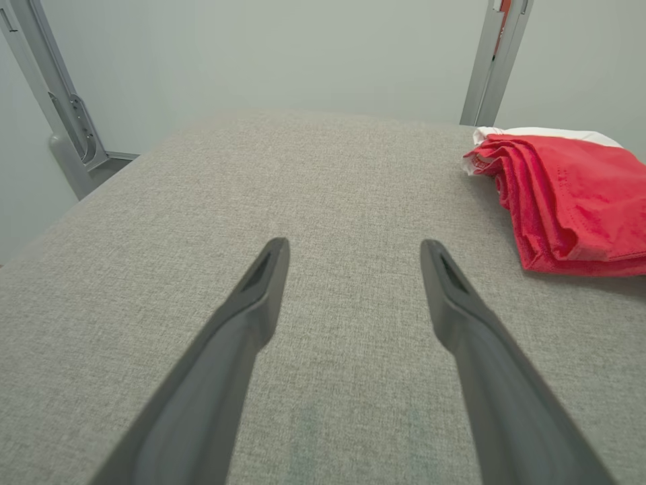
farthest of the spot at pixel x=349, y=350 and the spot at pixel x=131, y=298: spot at pixel x=131, y=298
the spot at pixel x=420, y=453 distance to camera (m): 0.144
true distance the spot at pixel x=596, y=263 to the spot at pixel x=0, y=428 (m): 0.325
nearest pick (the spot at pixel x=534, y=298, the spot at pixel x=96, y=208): spot at pixel x=534, y=298
